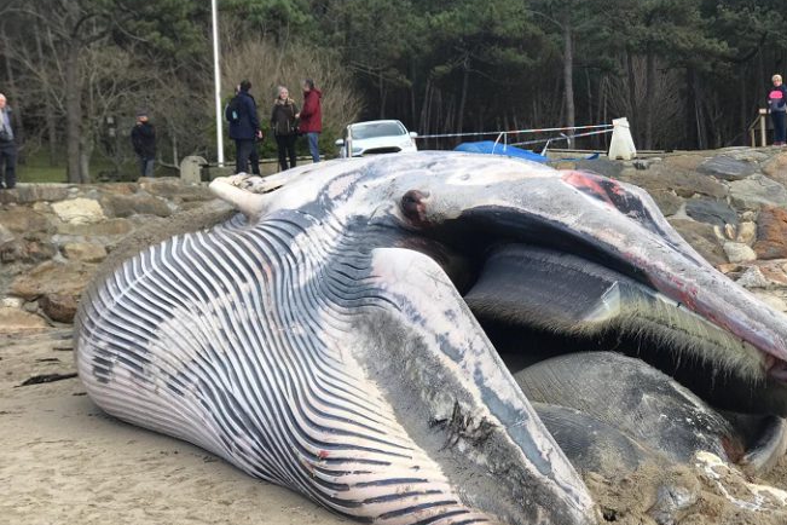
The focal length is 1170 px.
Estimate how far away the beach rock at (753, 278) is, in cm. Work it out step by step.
Opposite edges: (735, 280), (770, 280)
Real size ~ 34.6 cm
Apparent size = 770 - 735 = 35 px
Depth = focal length * real size / apparent size = 1170 * 34.6 / 35 = 1156.6 cm
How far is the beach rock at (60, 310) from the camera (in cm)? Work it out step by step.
Opposite edges: (37, 301), (78, 301)
Real size ~ 37.9 cm
Apparent size = 78 - 37 = 41 px
Depth = focal length * real size / apparent size = 1170 * 37.9 / 41 = 1081.5 cm
